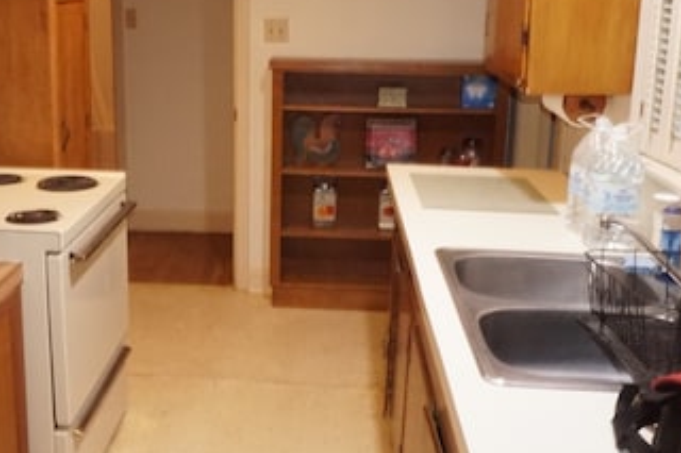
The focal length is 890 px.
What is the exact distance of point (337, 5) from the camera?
160 inches

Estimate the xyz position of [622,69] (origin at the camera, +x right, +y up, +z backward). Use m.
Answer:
(0.73, 0.41, -2.42)

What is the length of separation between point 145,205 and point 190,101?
712 millimetres

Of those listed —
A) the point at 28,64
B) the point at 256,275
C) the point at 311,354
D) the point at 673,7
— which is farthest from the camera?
the point at 256,275

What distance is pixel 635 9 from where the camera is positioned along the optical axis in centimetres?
236

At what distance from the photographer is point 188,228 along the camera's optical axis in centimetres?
544

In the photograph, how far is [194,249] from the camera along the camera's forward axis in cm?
508

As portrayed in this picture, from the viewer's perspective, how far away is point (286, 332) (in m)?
3.93

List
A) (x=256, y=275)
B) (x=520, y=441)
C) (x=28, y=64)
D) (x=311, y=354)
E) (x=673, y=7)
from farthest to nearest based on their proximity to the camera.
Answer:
(x=256, y=275)
(x=311, y=354)
(x=28, y=64)
(x=673, y=7)
(x=520, y=441)

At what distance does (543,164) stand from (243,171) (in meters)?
1.37

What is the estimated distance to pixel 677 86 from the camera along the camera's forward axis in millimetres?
2184

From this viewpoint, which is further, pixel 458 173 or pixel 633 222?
pixel 458 173

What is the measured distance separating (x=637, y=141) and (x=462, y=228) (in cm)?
50

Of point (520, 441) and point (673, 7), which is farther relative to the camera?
point (673, 7)

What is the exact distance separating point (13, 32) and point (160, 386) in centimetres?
141

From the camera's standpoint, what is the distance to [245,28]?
4.07 m

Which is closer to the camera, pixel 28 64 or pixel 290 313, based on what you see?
pixel 28 64

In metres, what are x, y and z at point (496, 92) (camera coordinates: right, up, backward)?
(0.68, 0.59, -4.03)

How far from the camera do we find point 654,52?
2.30m

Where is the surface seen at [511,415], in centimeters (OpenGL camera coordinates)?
(25, -28, -134)

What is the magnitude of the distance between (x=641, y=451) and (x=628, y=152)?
127cm

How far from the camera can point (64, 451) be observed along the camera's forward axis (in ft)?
7.74

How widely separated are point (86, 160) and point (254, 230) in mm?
1158
